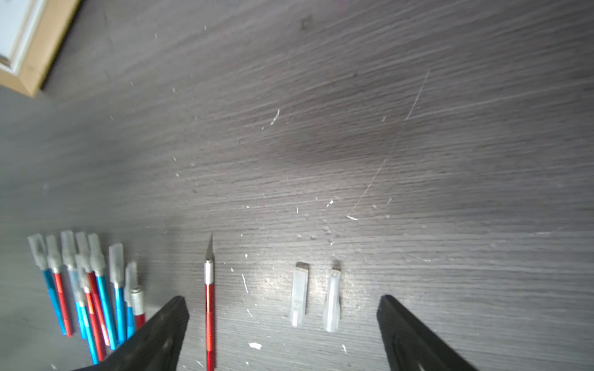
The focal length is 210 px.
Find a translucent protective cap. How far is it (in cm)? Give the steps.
Position in the image: (331, 318)
Opposite edges: (329, 332), (337, 270)
Size in pixels = sqrt((337 - 329)^2 + (332 - 270)^2) = 63 px
True size: about 4.5 cm
Distance = focal length * true size / size in pixels = 210 * 4.5 / 63 = 15.0 cm
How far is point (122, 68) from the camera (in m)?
0.206
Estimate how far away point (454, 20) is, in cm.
11.5
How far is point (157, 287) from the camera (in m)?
0.237
